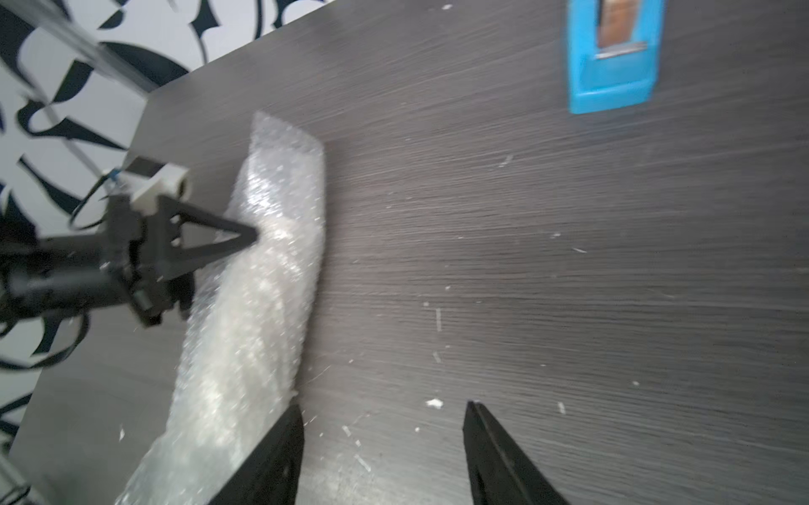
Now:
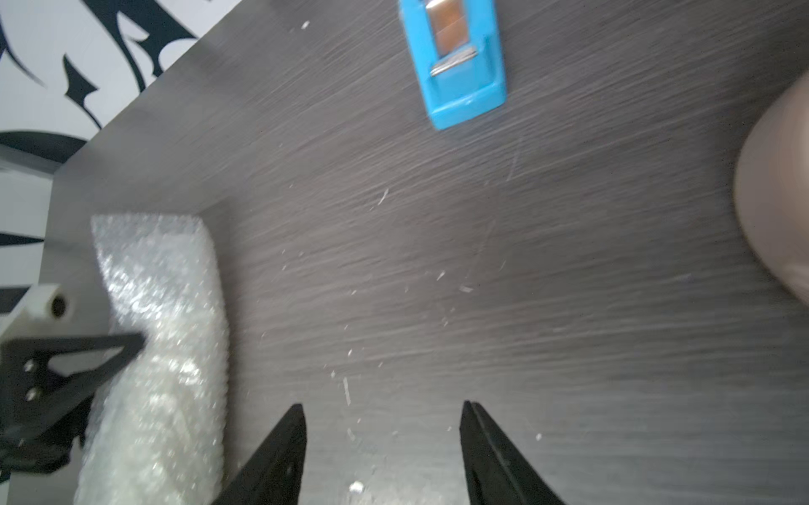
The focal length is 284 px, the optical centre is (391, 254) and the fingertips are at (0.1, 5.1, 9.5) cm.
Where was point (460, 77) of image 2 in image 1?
[616, 68]
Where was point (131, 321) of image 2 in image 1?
[254, 213]
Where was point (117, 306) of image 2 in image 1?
[249, 196]
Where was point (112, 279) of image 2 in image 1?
[255, 169]
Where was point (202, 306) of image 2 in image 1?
[313, 219]
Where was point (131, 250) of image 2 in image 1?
[274, 150]
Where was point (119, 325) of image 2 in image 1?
[243, 214]
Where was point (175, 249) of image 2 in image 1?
[303, 164]
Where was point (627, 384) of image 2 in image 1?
[734, 350]
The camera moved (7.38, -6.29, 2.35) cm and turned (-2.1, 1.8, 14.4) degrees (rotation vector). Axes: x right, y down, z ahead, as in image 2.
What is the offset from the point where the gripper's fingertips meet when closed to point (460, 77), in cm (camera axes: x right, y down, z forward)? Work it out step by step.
In image 1: (616, 68)
Lens distortion: small
With the camera's turn undone = (616, 68) rotated by (2.1, -1.8, -14.4) degrees = (554, 7)
Disparity in x = 554 - 460 = 94 px
Pixels from centre = 554 - 391 = 163 px
Depth = (focal length * move right - pixels from centre * move ahead) / disparity = (284 * 7.38 - 163 * 2.35) / 94 = (2095.92 - 383.05) / 94 = 1712.87 / 94 = 18.2 cm
Right of the camera: about 4.5 cm
Down from the camera: about -10.6 cm
Offset = (right, down, depth) - fingertips = (4.5, -10.6, 18.2) - (0.1, 5.1, 9.5) = (4.4, -15.7, 8.7) cm
Between the fingers? no
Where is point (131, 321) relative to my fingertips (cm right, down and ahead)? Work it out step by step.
In image 1: (254, 213)
Lens distortion: small
With the camera's turn undone = (254, 213) rotated by (2.1, -1.8, -14.4) degrees = (235, 239)
Disparity in x = 235 - 131 = 104 px
Pixels from centre = 235 - 391 = -156 px
Depth = (focal length * move right - pixels from centre * move ahead) / disparity = (284 * 7.38 - (-156) * 2.35) / 104 = (2095.92 - (-366.6)) / 104 = 2462.52 / 104 = 23.7 cm
Right of the camera: about -21.7 cm
Down from the camera: about 5.3 cm
Offset = (right, down, depth) - fingertips = (-21.7, 5.3, 23.7) - (0.1, 5.1, 9.5) = (-21.8, 0.2, 14.2) cm
Between the fingers? no
